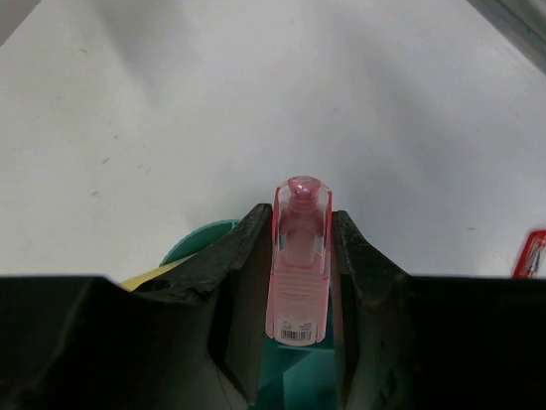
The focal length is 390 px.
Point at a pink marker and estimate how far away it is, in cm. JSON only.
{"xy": [298, 276], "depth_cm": 14.0}
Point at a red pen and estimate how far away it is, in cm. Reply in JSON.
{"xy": [533, 252], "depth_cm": 26.5}
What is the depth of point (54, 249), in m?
0.435
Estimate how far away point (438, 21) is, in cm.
31.5
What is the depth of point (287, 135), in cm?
34.9
